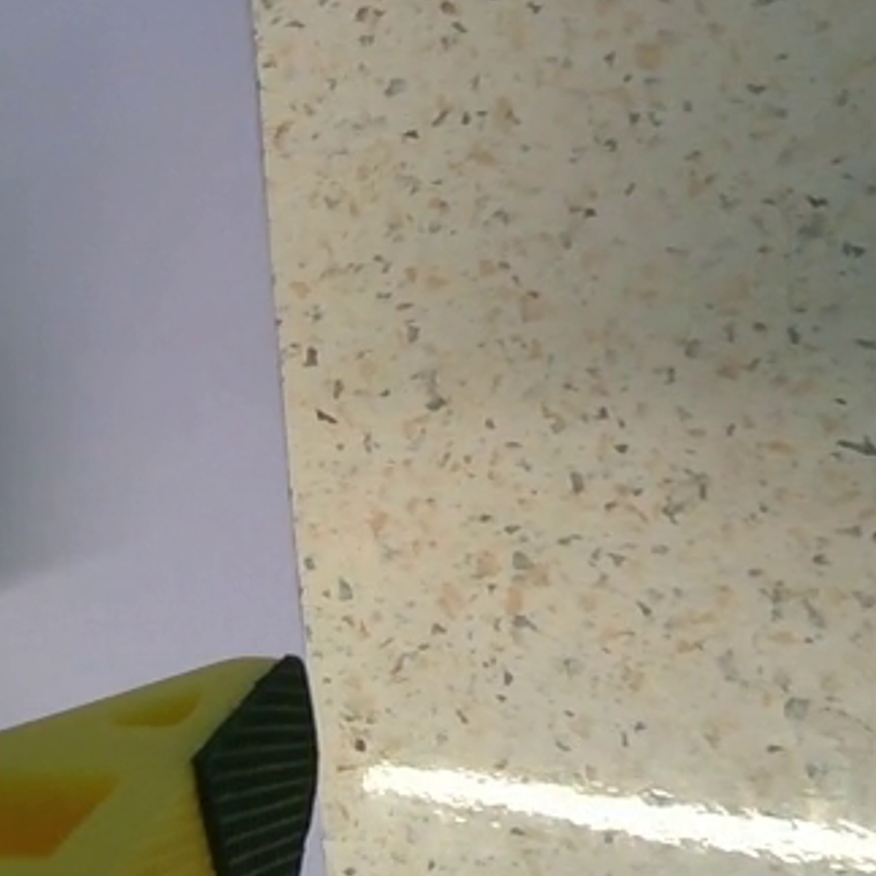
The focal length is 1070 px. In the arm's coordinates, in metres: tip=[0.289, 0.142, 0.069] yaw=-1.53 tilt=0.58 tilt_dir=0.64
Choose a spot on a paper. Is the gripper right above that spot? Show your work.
Paper: at (33, 131)
Going straight down, the gripper lands at: (759, 562)
Gap right in the picture ≈ -0.134 m
Gap up in the picture ≈ 0.072 m
Picture right, in the arm's axes = (cos(yaw), sin(yaw)) = (cos(-1.53), sin(-1.53)) = (0.041, -0.999)
Picture up, in the arm's axes = (-sin(yaw), cos(yaw)) = (0.999, 0.041)
Move = gap right · picture right + gap up · picture up = -0.134 · (0.041, -0.999) + 0.072 · (0.999, 0.041) = (0.066, 0.137) m
New position = tip + move = (0.289, 0.142) + (0.066, 0.137) = (0.355, 0.279) m
Distance to move = √(0.066² + 0.137²) = 0.152 m
Lined up (within 0.02 m)? 0.152 ≥ 0.02, so no
